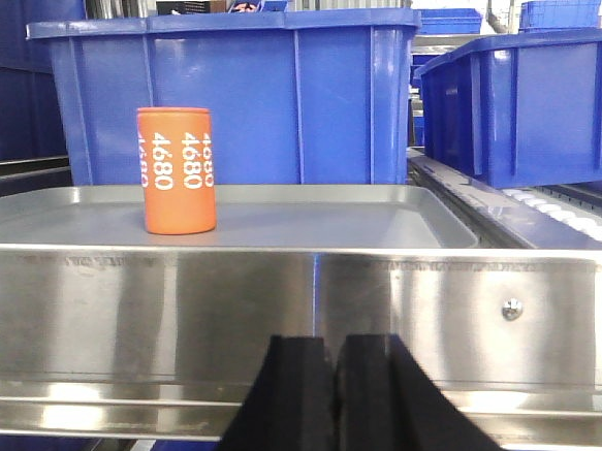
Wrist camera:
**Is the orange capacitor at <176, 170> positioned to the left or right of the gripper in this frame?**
Left.

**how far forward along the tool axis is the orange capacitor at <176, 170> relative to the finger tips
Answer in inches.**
8.6 in.

